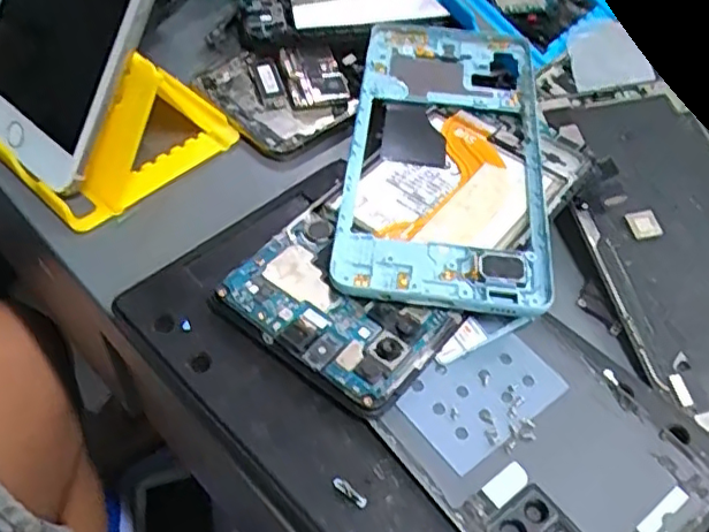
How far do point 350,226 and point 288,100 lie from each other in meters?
0.099

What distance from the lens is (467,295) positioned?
22.4cm

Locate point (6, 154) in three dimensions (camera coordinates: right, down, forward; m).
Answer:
(-0.146, -0.047, 0.290)

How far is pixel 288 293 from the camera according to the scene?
225 mm

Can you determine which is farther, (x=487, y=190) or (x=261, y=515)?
(x=261, y=515)

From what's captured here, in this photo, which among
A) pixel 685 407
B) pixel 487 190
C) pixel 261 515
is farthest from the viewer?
pixel 261 515

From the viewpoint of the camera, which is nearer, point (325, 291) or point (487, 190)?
point (325, 291)

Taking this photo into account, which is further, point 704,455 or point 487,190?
point 487,190

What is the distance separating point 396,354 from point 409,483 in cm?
3.8

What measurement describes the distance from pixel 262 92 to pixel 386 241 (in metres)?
0.117

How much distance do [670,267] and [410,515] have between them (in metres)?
0.142

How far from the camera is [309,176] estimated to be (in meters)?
0.274

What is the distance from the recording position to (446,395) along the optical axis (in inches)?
8.46

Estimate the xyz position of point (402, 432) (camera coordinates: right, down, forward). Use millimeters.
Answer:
(14, 50, 206)

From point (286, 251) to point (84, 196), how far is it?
0.093 metres

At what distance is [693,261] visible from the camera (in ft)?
0.862

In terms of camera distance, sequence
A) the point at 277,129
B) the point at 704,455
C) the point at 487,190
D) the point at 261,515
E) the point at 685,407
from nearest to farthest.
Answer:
the point at 704,455 → the point at 685,407 → the point at 487,190 → the point at 277,129 → the point at 261,515

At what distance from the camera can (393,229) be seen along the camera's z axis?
0.797 feet

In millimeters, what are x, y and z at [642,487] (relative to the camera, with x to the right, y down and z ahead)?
(84, 64, 201)

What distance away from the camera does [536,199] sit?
255 mm

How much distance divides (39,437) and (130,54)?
339 millimetres

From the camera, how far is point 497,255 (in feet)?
0.764

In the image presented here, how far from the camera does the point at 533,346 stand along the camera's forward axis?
229 mm
